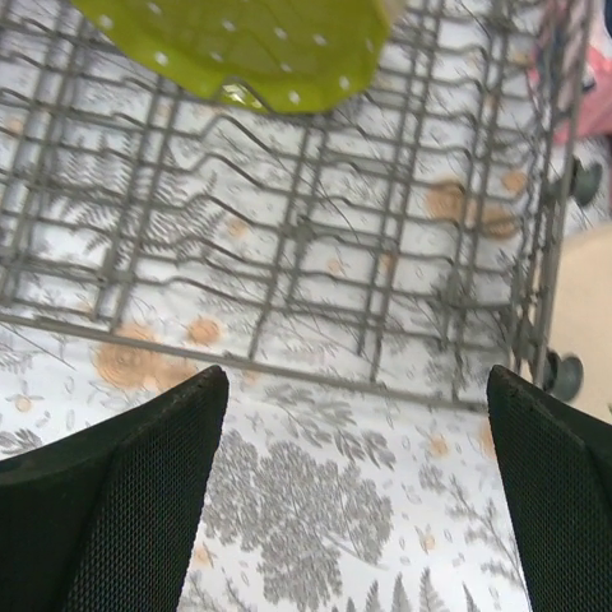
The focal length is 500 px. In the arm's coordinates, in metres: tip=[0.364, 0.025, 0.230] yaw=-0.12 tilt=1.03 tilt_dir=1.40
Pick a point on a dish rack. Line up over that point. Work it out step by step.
Dish rack: pixel (332, 249)
Spot straight below the gripper: (334, 383)
Error right in the image ≈ -0.002 m
Error up in the image ≈ 0.099 m
Image right, in the arm's axes = (cos(yaw), sin(yaw)) = (cos(-0.12), sin(-0.12)) = (0.993, -0.120)
Image up, in the arm's axes = (-sin(yaw), cos(yaw)) = (0.120, 0.993)
Move = error right * image right + error up * image up = -0.002 * (0.993, -0.120) + 0.099 * (0.120, 0.993) = (0.010, 0.099) m
New position = tip + move = (0.364, 0.025) + (0.010, 0.099) = (0.374, 0.124) m
Distance to move = sqrt(0.010^2 + 0.099^2) = 0.100 m
Lined up before moving (within 0.02 m)? 0.100 >= 0.02, so no
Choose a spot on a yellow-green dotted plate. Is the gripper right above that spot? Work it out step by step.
Yellow-green dotted plate: pixel (304, 54)
Spot straight below the gripper: (334, 383)
Error right in the image ≈ -0.024 m
Error up in the image ≈ 0.217 m
Image right, in the arm's axes = (cos(yaw), sin(yaw)) = (cos(-0.12), sin(-0.12)) = (0.993, -0.120)
Image up, in the arm's axes = (-sin(yaw), cos(yaw)) = (0.120, 0.993)
Move = error right * image right + error up * image up = -0.024 * (0.993, -0.120) + 0.217 * (0.120, 0.993) = (0.002, 0.218) m
New position = tip + move = (0.364, 0.025) + (0.002, 0.218) = (0.366, 0.243) m
Distance to move = sqrt(0.002^2 + 0.218^2) = 0.218 m
Lined up (within 0.02 m)? 0.218 >= 0.02, so no
